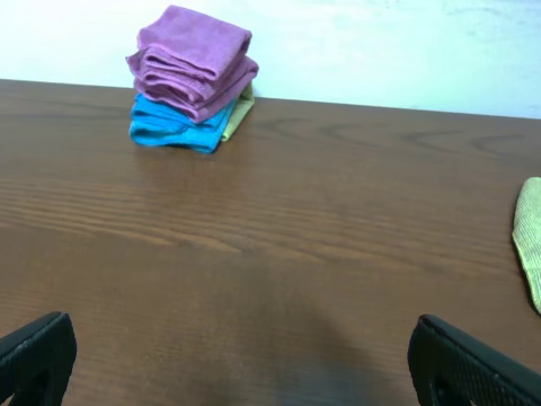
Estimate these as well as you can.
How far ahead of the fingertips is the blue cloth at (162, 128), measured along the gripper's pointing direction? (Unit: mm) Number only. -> 376
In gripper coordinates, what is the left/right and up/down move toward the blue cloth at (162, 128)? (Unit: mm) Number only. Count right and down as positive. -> -95, 43
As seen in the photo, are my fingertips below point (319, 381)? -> no
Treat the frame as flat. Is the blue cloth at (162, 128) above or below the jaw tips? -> above
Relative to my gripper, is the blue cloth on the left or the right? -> left
